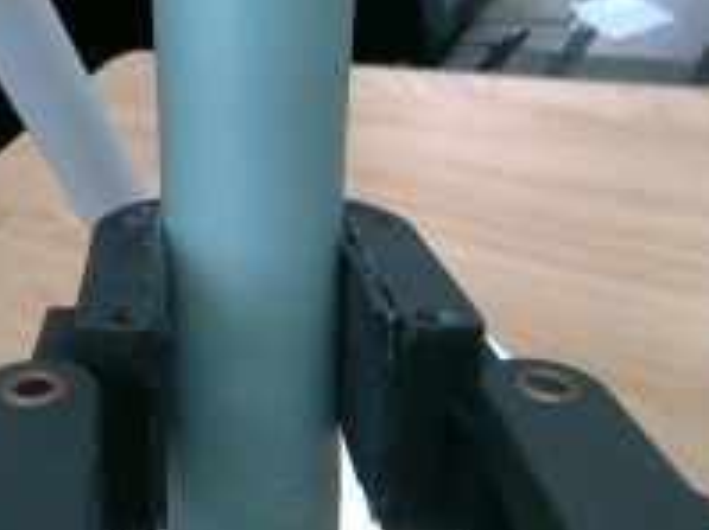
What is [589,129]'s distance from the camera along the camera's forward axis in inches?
16.72

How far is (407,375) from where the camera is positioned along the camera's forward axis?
0.259 ft

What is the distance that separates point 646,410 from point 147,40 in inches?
54.65

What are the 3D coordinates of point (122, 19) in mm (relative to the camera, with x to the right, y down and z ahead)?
(-446, -476, 1431)

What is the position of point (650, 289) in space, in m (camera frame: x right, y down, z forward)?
(0.117, 0.010, 0.343)

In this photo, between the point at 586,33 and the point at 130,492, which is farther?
the point at 586,33

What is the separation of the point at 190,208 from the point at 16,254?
41.5 cm

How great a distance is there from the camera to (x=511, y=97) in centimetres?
46.0

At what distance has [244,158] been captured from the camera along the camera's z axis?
0.283ft

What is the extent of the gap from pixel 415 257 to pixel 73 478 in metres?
0.05

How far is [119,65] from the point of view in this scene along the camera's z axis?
62.2 cm

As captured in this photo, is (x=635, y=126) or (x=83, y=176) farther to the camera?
(x=635, y=126)

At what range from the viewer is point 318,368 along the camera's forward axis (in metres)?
0.10

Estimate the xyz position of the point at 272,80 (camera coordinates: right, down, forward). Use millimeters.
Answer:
(-9, -20, 85)

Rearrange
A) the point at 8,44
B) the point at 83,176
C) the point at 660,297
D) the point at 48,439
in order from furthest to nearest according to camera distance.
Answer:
the point at 660,297, the point at 83,176, the point at 8,44, the point at 48,439

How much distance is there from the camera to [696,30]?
5.525 feet

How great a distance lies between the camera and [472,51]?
72.27 inches

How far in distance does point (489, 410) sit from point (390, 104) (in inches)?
16.64

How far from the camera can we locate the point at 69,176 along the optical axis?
18.7 centimetres

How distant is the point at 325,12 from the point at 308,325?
0.04 m

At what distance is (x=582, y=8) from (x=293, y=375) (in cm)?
192.4

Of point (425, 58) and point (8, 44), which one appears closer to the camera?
point (8, 44)

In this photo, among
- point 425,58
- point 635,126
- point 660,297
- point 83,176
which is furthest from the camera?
point 425,58
